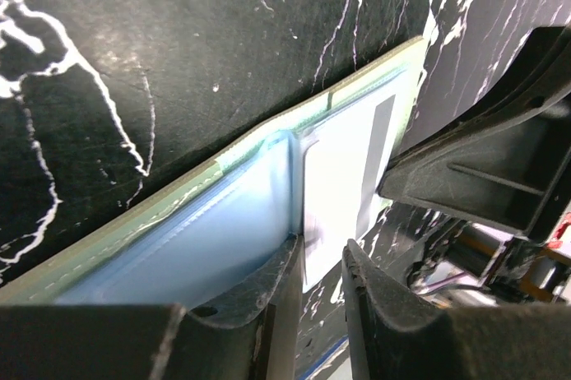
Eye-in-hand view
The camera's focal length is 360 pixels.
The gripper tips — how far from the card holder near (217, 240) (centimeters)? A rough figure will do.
5 cm
